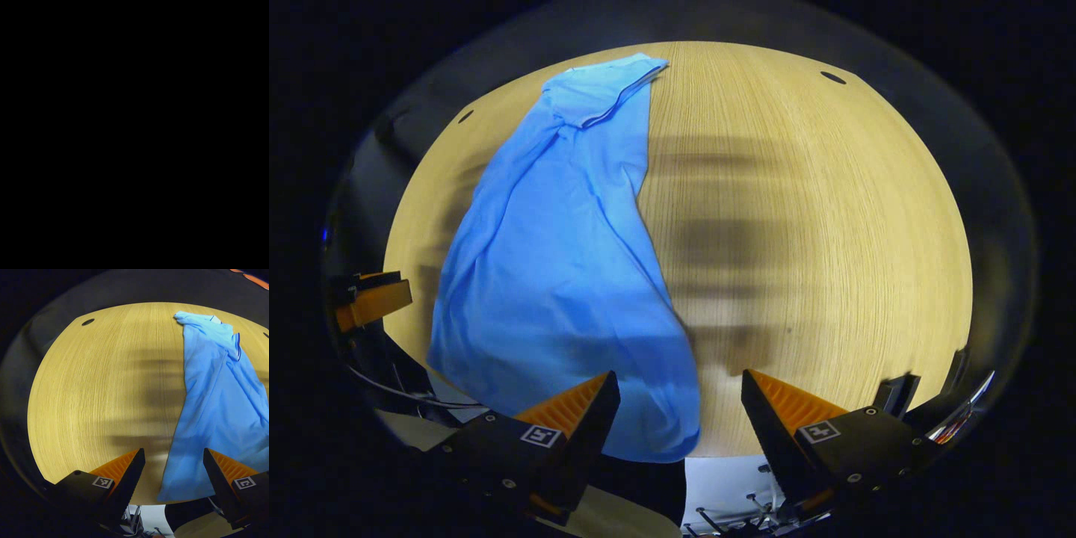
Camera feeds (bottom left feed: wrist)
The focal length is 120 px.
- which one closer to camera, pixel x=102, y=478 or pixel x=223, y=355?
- Pixel x=102, y=478
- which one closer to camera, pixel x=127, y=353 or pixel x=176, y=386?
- Pixel x=176, y=386
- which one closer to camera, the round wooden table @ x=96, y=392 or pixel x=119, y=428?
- Pixel x=119, y=428
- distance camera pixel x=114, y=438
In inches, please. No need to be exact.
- About 8 in
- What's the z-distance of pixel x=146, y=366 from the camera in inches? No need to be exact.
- About 9 in
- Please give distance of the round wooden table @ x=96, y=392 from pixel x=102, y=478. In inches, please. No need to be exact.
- About 7 in
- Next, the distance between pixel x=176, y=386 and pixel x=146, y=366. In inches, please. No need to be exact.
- About 3 in
